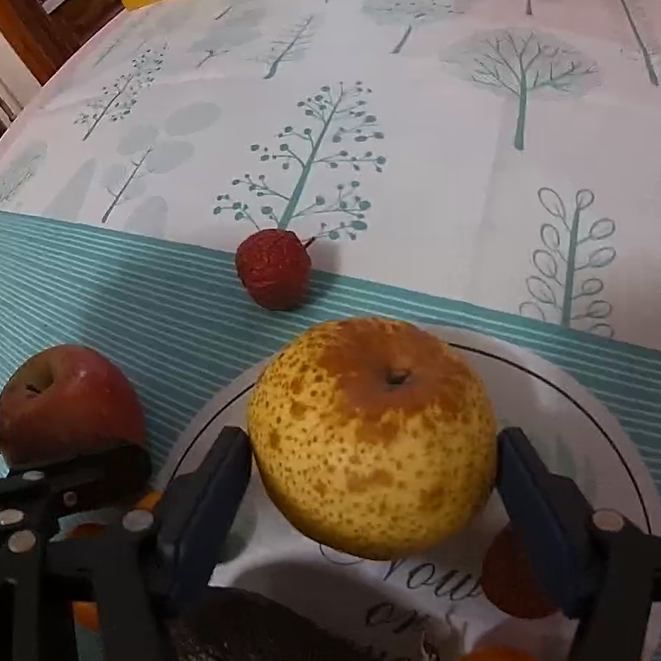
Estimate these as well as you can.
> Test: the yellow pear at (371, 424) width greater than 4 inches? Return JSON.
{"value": false}
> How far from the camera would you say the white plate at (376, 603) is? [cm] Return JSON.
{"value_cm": 12.4}
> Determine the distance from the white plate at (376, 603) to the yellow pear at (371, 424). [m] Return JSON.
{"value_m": 0.080}
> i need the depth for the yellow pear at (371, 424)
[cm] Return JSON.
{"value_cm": 9.2}
